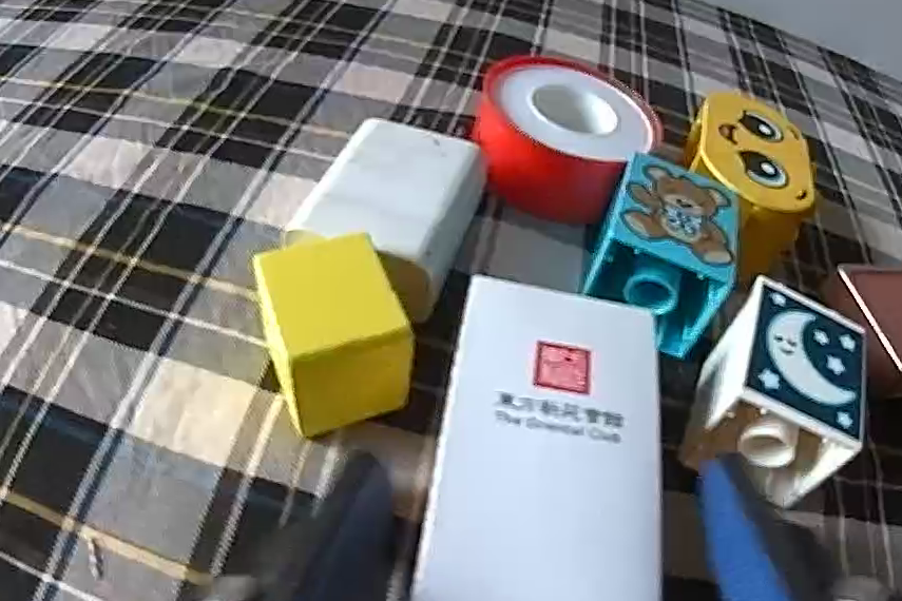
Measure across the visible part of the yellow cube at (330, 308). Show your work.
Physical size ≈ 3.7 cm
Opposite edges: (310, 240), (364, 418)
Size in pixels = √((364 - 310)² + (418 - 240)²) = 186 px
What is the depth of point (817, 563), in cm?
8.1
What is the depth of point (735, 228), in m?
0.155
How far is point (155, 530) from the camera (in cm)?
10.3
